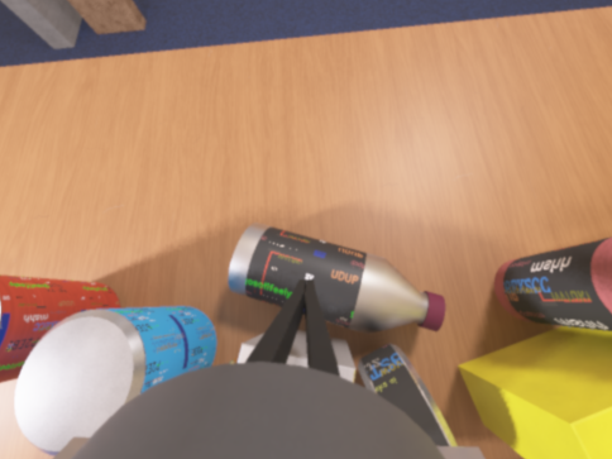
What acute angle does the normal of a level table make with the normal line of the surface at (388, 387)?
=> 40 degrees
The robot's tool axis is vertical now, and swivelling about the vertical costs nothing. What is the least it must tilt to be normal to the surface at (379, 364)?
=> 65 degrees
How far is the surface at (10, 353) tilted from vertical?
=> 0 degrees
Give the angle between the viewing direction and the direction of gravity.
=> 16 degrees
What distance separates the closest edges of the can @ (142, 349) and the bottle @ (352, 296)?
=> 3.9 cm
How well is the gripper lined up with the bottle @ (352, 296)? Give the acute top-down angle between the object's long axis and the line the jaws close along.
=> 15 degrees
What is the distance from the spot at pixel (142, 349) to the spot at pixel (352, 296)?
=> 13.7 cm
